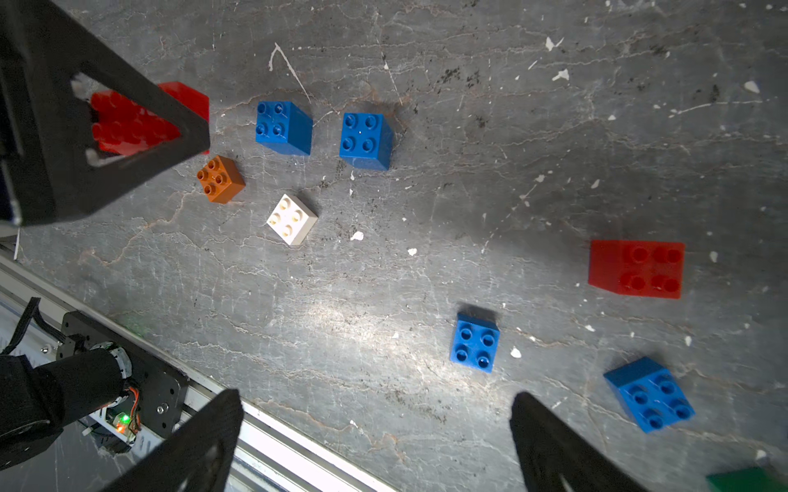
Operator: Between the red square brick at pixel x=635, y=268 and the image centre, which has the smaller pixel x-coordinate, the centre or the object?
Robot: The centre
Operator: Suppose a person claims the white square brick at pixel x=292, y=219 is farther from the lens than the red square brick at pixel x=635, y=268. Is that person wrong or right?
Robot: Right
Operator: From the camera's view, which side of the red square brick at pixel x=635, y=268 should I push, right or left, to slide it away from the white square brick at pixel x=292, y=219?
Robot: Left
